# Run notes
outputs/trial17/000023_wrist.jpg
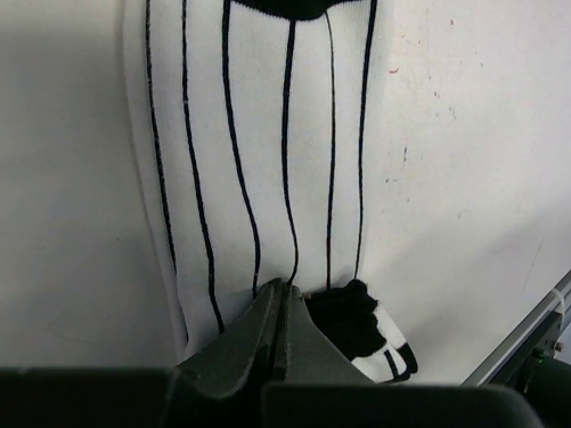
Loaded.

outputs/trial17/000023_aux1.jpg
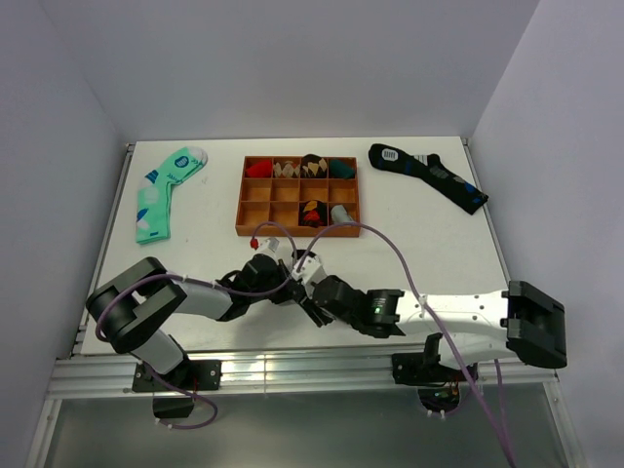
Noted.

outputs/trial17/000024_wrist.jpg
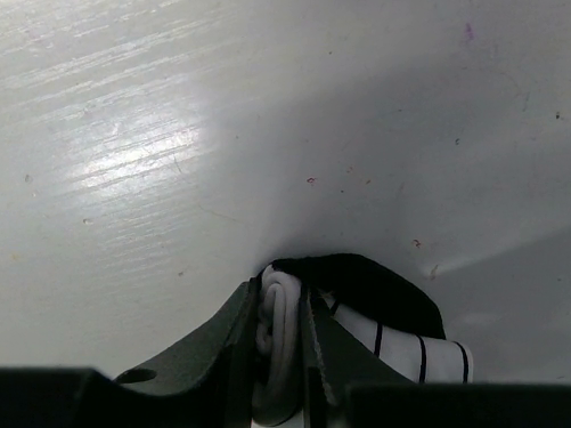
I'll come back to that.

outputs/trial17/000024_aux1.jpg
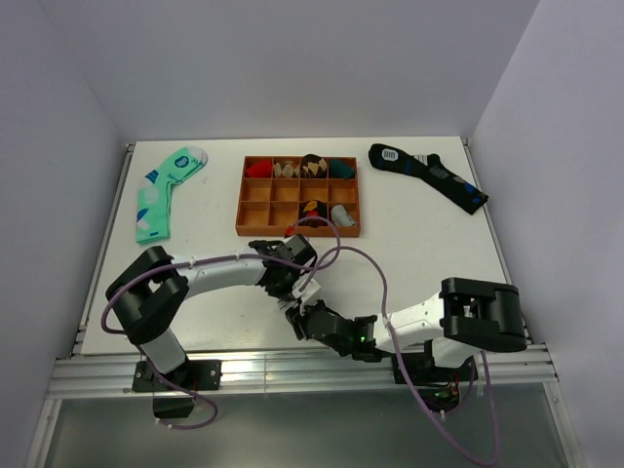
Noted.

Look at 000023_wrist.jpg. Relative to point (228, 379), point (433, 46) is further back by 11 centimetres.
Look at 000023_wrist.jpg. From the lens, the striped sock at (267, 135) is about 13 centimetres away.
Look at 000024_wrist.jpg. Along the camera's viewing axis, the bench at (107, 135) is 13 centimetres out.
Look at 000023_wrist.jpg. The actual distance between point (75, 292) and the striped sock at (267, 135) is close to 6 centimetres.
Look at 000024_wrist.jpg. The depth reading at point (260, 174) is 14 centimetres.
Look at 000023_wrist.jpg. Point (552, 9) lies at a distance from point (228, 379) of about 28 centimetres.
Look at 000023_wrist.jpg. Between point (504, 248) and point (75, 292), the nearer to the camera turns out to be point (75, 292).
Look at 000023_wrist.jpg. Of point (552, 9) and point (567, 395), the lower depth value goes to point (552, 9).
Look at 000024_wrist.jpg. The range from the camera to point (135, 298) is 16 centimetres.
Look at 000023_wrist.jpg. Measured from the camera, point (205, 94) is 11 centimetres away.
